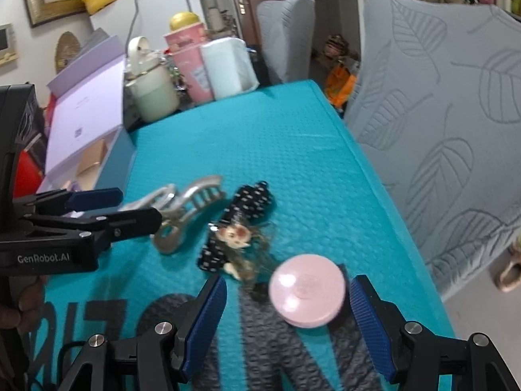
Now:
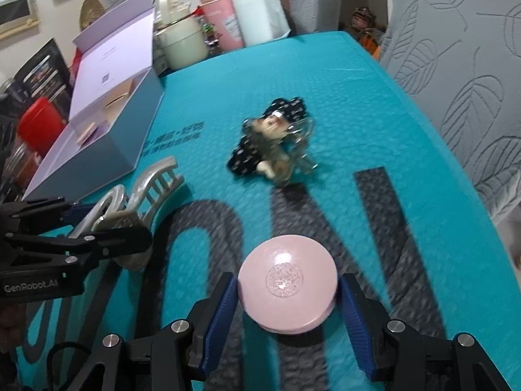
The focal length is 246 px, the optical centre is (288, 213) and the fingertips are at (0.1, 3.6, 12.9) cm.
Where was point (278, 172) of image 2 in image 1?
[244, 278]
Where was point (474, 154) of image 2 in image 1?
[440, 223]
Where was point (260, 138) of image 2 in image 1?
[224, 246]
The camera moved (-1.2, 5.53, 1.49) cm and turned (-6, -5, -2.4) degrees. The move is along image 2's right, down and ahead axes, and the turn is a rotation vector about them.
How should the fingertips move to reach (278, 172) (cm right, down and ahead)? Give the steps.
Match in image 1: (244, 278)
Lens distortion: small
With the camera's turn undone = (244, 278) rotated by (6, 5, 2.4) degrees = (265, 249)
Shift in y = 249 - 172 = 77 px
Pixels from centre = 249 - 213 = 36 px
Depth = (focal length * move down - pixels from centre * move ahead) / shift = (246 * 5.53 - 36 * 1.49) / 77 = (1360.38 - 53.64) / 77 = 1306.74 / 77 = 17.0 cm
Right of the camera = (x - centre x) * depth / focal length = (278 - 288) * 17.0 / 246 = -0.7 cm
Down from the camera = (y - centre y) * depth / focal length = (172 - 213) * 17.0 / 246 = -2.8 cm
From the fingertips = (right, down, depth) - fingertips = (-0.7, -2.8, 17.0) - (0.1, 3.6, 12.9) = (-0.8, -6.4, 4.1) cm
Is that point where the fingertips would close? no
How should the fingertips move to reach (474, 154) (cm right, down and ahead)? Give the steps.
Match in image 1: (440, 223)
Lens distortion: too large to triangulate
Estimated depth: about 19.3 cm
Right of the camera: about 19.0 cm
Down from the camera: about -6.0 cm
From the fingertips = (right, down, depth) - fingertips = (19.0, -6.0, 19.3) - (0.1, 3.6, 12.9) = (18.9, -9.6, 6.4) cm
Is that point where the fingertips would close? no
